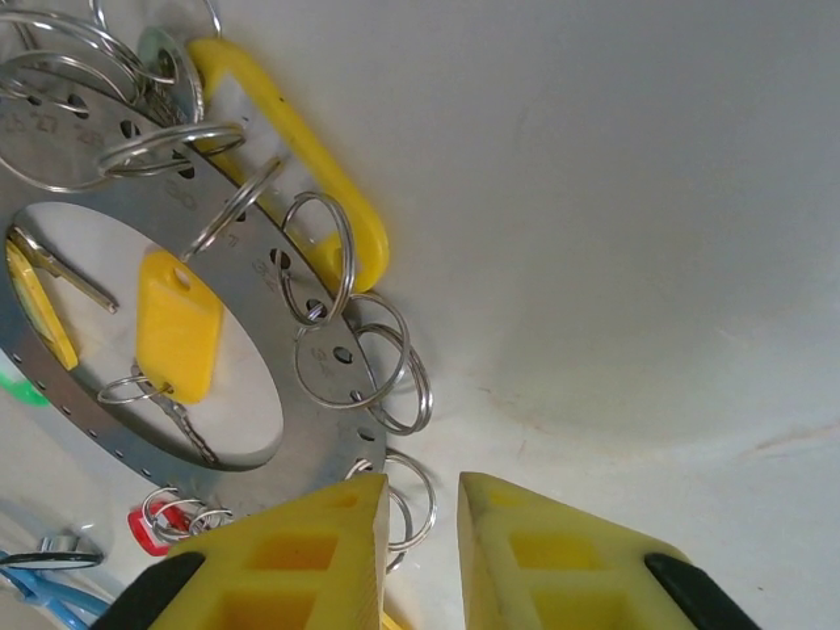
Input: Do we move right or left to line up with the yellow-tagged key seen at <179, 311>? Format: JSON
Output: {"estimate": "left"}
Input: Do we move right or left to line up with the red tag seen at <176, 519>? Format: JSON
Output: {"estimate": "left"}
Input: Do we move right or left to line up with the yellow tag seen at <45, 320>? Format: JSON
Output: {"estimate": "left"}
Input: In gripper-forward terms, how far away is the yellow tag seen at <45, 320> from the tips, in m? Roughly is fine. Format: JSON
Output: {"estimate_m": 0.06}
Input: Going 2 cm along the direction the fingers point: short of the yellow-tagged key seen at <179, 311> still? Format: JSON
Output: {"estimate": true}
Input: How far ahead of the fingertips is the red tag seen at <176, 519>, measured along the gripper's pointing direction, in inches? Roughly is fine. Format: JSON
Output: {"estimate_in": 3}
